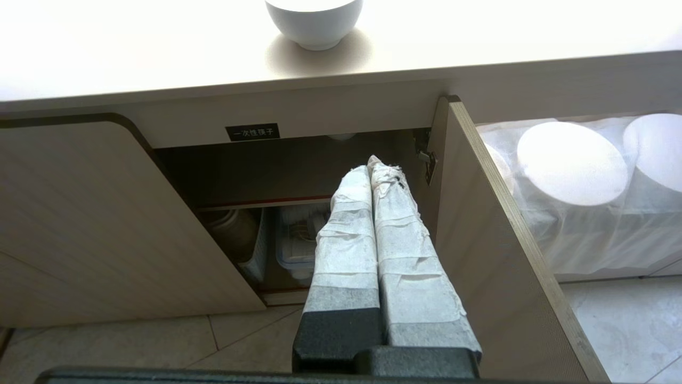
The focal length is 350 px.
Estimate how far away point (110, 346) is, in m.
1.099
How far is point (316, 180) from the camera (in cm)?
81.4
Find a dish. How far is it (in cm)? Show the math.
Position in the image: (315, 21)
Endpoints: (275, 25), (354, 25)
Span in pixels = 354 - 275 = 79 px
Physical span ≈ 8.3 cm
Distance = focal length · physical span / span in pixels = 350 · 8.3 / 79 = 36.8 cm
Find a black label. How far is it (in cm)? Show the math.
Position in the image: (251, 132)
Endpoints: (227, 134), (278, 130)
Span in pixels = √((278 - 227)² + (134 - 130)²) = 51 px
Physical span ≈ 6.7 cm
Distance = focal length · physical span / span in pixels = 350 · 6.7 / 51 = 46.0 cm
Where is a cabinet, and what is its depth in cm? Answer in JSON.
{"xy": [256, 176], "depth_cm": 82.6}
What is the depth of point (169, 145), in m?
0.461
